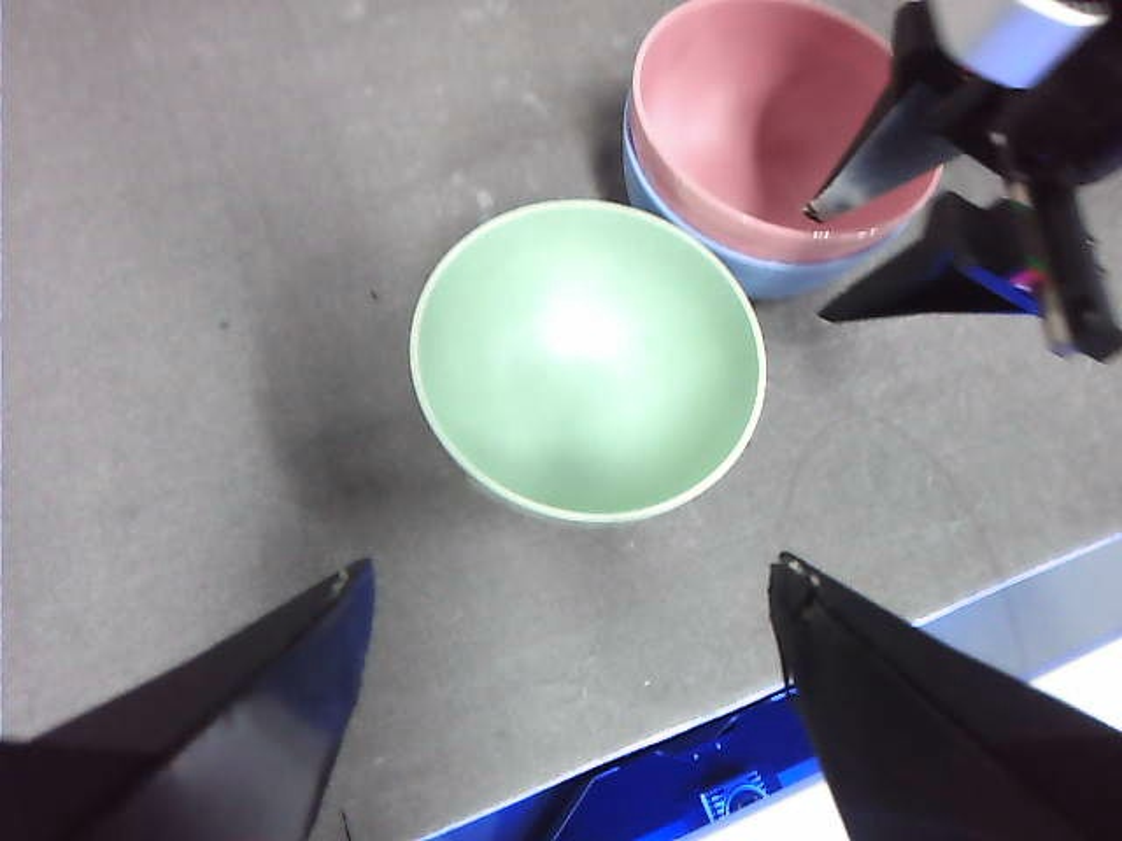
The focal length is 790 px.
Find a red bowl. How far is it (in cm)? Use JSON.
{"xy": [747, 107], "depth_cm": 43.6}
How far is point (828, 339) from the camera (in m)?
0.43
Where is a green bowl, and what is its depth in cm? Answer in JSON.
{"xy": [589, 358], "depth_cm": 39.7}
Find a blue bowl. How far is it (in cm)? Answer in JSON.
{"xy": [754, 268], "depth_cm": 36.2}
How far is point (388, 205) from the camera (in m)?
0.43
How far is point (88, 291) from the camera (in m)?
0.40
